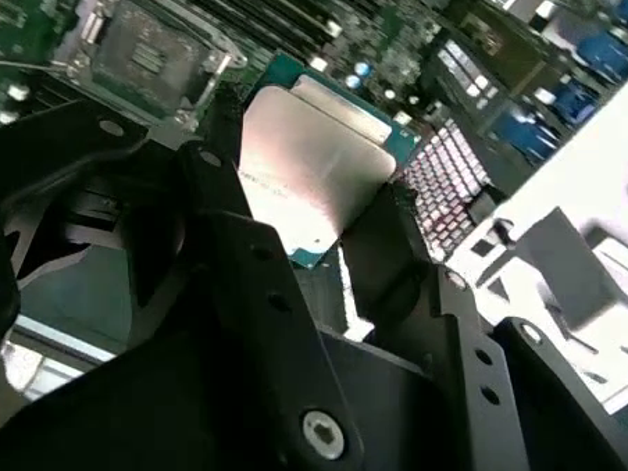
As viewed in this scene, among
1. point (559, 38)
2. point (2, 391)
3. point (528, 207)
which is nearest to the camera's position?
point (2, 391)

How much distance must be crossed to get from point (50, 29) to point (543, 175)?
0.283 m

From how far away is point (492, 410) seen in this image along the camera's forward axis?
0.275 ft

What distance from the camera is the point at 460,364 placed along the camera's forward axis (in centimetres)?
9.0

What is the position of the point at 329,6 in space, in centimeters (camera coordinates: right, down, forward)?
(0.9, -13.2, 31.3)

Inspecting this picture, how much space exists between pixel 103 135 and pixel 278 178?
5.5 centimetres

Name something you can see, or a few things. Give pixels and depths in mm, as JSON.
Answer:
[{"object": "cpu", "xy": [307, 170], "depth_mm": 148}]

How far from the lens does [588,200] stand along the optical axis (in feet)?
1.368

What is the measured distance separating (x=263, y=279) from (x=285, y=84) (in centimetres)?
6.9

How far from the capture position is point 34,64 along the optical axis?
0.319 metres

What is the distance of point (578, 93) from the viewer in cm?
23.2

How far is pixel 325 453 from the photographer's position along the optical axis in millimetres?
63

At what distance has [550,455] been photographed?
0.096 metres

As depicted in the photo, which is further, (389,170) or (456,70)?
(456,70)

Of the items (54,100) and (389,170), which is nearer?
(389,170)

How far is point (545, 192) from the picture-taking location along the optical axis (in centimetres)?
21.7

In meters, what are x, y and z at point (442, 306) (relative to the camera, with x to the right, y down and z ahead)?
(0.024, 0.013, 0.108)

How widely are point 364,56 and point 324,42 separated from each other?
3.0cm
